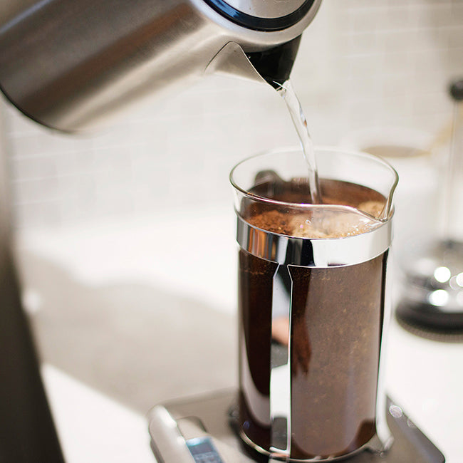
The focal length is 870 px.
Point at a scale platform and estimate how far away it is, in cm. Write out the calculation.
Location: (225, 445)
Endpoints: (150, 428), (443, 456)
Span in pixels = sqrt((443 - 150)**2 + (456 - 428)**2) = 294 px
Real span ~ 20.1 cm
Depth = focal length * real span / span in pixels = 870 * 20.1 / 294 = 59.5 cm
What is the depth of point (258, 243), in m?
0.528
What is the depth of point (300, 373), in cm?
53.8
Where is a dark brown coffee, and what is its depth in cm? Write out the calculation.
Location: (313, 331)
Endpoints: (303, 184), (318, 455)
Span in pixels = sqrt((318 - 303)**2 + (455 - 184)**2) = 271 px
Real span ~ 16.9 cm
Depth = focal length * real span / span in pixels = 870 * 16.9 / 271 = 54.3 cm
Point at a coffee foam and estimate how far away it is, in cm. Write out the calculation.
Location: (322, 221)
Endpoints: (252, 224), (380, 222)
Span in pixels = sqrt((380 - 252)**2 + (224 - 222)**2) = 128 px
Real span ~ 7.7 cm
Depth = focal length * real span / span in pixels = 870 * 7.7 / 128 = 52.3 cm
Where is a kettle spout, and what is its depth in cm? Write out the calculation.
Location: (256, 63)
Endpoints: (208, 64), (293, 62)
Span in pixels = sqrt((293 - 208)**2 + (64 - 62)**2) = 85 px
Real span ~ 5.4 cm
Depth = focal length * real span / span in pixels = 870 * 5.4 / 85 = 55.3 cm
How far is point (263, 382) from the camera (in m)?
0.557
